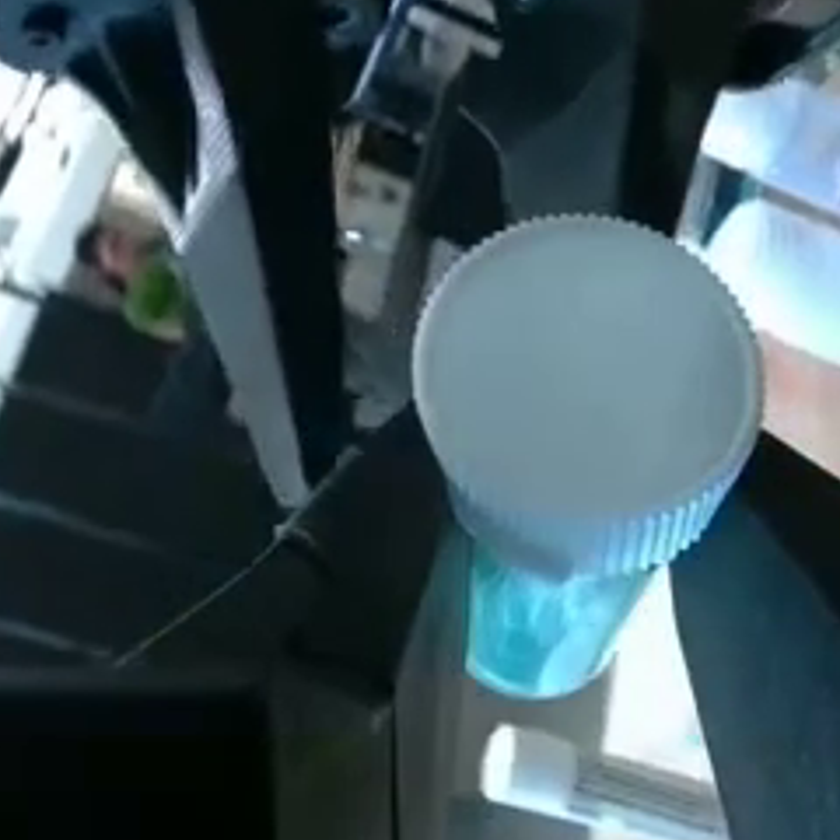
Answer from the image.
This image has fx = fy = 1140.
The white ribbed cap: how wide, in millimetres?
=> 26 mm
